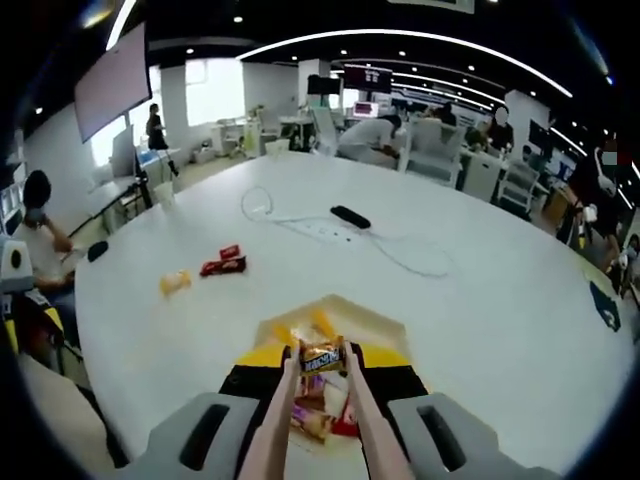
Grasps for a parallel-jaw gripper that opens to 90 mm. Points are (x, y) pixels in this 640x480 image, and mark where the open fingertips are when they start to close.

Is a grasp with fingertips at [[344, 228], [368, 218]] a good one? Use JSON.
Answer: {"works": true}

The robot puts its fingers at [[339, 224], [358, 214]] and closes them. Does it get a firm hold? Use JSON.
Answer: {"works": true}

